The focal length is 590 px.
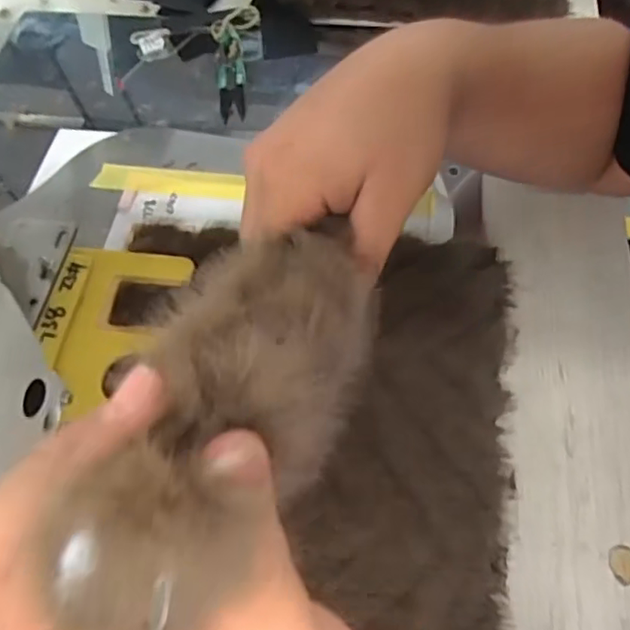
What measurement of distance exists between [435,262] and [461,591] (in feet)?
0.643

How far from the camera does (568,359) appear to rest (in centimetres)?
40.2

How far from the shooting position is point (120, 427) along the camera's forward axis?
11.6 cm

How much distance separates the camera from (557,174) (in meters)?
0.385

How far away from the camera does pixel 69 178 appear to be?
1.558 feet

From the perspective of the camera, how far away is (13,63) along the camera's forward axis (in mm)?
585

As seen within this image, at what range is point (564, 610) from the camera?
1.123ft

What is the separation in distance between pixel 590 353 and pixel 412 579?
0.196m

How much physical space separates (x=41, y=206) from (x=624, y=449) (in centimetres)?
44.5

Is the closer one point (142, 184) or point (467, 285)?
point (467, 285)

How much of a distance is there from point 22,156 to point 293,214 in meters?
0.454

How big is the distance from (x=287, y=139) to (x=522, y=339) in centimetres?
25.4

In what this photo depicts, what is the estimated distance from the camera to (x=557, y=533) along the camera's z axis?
358 millimetres

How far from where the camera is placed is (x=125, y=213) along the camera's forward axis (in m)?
0.461

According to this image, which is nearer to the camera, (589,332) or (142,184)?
(589,332)

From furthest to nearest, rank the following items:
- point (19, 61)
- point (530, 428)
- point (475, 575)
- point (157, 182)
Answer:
1. point (19, 61)
2. point (157, 182)
3. point (530, 428)
4. point (475, 575)

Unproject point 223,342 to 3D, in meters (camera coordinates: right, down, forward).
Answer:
(-0.020, 0.006, 0.133)

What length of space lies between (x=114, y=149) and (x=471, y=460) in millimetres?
378

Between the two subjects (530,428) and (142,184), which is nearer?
(530,428)

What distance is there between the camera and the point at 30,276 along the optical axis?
42.5 cm

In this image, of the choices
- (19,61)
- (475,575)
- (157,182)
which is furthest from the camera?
(19,61)

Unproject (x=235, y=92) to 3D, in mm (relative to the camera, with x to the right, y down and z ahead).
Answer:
(-70, -198, 512)

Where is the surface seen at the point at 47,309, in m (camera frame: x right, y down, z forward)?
(-0.181, -0.005, 0.415)
